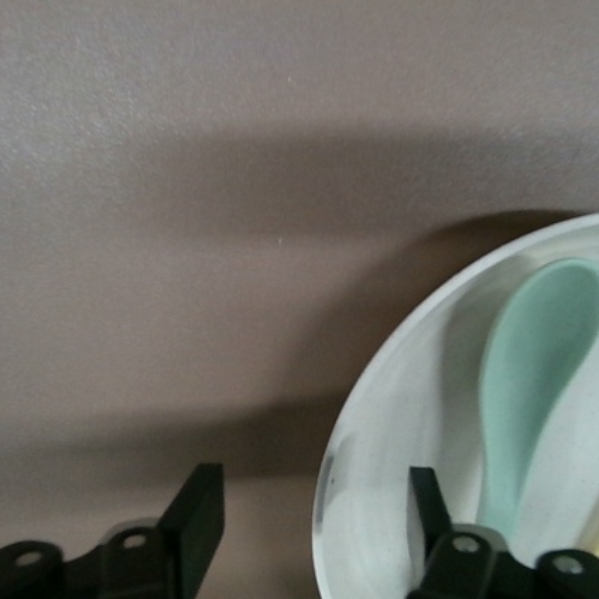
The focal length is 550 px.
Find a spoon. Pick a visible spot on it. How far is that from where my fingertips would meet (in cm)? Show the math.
Where the fingertips would meet: at (314, 514), depth ≈ 16.4 cm
Spoon: at (544, 332), depth ≈ 17.4 cm
Ahead = object depth - fingertip depth = 17.4 - 16.4 = 1.0 cm
Right of the fingertips ≈ 7.2 cm
Down from the fingertips ≈ -5.4 cm
Distance = sqrt(ahead^2 + right^2 + down^2) = sqrt(1.0^2 + 7.2^2 + (-5.4)^2) = 9.1 cm
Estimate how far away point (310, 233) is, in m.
0.17
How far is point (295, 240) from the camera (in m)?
0.17
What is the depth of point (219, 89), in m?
0.15
